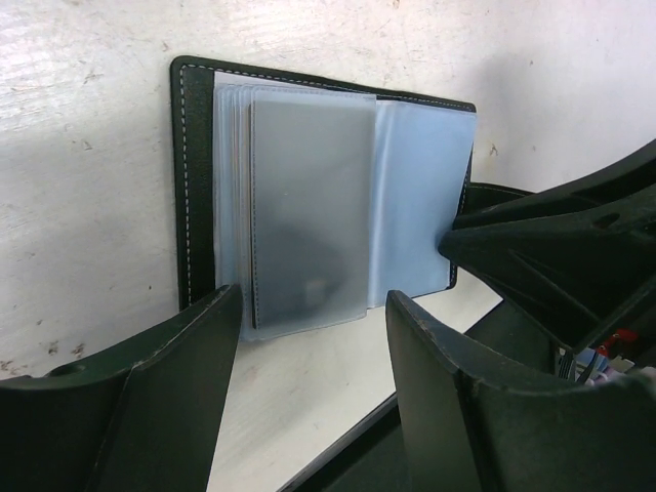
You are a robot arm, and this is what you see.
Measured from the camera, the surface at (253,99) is 13.6 centimetres away.
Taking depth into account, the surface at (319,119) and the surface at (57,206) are 9.1 centimetres apart.
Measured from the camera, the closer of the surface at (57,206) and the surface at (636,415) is the surface at (636,415).
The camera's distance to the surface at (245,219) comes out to 14.5 centimetres.
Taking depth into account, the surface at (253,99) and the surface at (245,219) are 4.1 centimetres apart.
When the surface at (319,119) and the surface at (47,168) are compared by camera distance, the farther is the surface at (319,119).
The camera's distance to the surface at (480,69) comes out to 21.8 centimetres.
